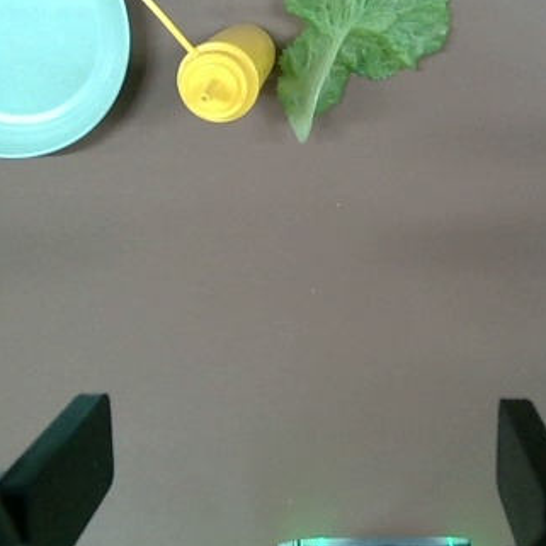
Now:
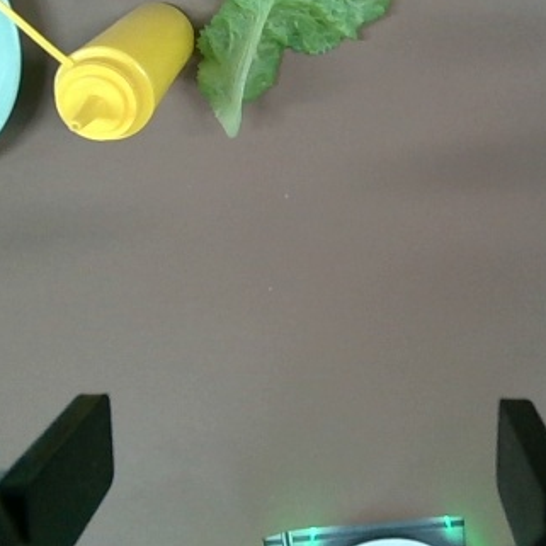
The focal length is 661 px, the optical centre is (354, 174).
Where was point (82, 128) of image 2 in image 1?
[199, 106]
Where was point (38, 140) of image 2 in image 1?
[126, 134]
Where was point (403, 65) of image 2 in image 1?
[452, 96]
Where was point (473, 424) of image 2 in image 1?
[486, 442]
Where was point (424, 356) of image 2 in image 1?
[446, 369]
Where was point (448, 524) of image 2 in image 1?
out of view
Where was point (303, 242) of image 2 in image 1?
[347, 249]
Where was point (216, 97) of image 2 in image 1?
[292, 106]
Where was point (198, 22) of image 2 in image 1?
[281, 43]
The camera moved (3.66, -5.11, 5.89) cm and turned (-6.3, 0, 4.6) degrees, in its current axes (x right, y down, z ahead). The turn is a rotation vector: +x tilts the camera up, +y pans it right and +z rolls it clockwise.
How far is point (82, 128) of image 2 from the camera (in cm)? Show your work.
Match in image 1: (199, 106)
Lens distortion: small
With the camera's turn undone = (199, 106) rotated by (6.3, 0, -4.6) degrees = (188, 44)
Disparity in x = 188 - 82 = 106 px
Pixels from centre = 188 - 354 = -166 px
Depth = (focal length * move right - pixels from centre * move ahead) / disparity = (661 * 3.66 - (-166) * 5.89) / 106 = (2419.26 - (-977.74)) / 106 = 3397 / 106 = 32.0 cm
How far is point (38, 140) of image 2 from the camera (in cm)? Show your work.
Match in image 1: (126, 134)
Lens distortion: small
With the camera's turn undone = (126, 134) rotated by (6.3, 0, -4.6) degrees = (118, 79)
Disparity in x = 118 - 38 = 80 px
Pixels from centre = 118 - 354 = -236 px
Depth = (focal length * move right - pixels from centre * move ahead) / disparity = (661 * 3.66 - (-236) * 5.89) / 80 = (2419.26 - (-1390.04)) / 80 = 3809.3 / 80 = 47.6 cm
